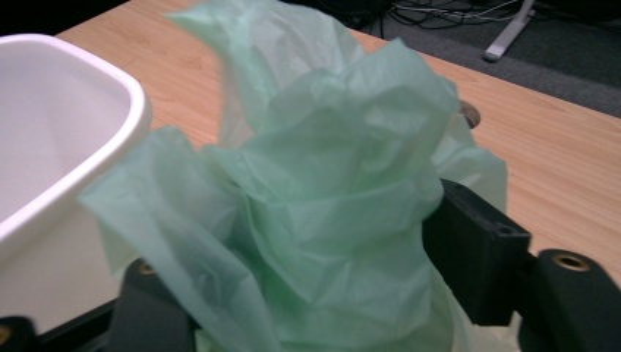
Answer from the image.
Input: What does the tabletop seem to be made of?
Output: Light wood or wood-look laminate
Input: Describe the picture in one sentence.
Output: A black gripper holds a crumpled, pale green plastic bag above a wooden surface, beside a white container.
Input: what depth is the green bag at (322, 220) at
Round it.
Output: about 8 centimeters
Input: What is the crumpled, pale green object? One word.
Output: Bag
